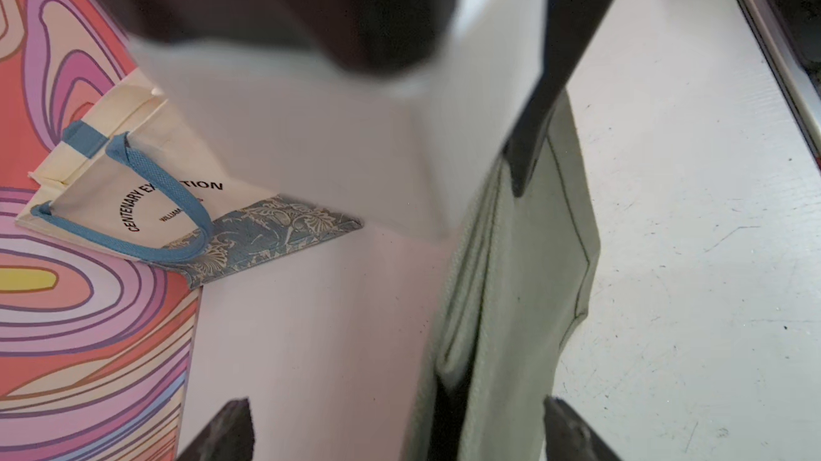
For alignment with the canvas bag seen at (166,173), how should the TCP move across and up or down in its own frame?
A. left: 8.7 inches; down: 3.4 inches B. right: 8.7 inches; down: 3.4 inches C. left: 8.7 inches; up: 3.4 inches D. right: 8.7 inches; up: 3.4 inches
A.
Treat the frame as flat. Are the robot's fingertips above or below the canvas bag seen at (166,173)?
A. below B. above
A.
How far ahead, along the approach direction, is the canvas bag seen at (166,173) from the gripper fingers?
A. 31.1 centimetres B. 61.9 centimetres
A.
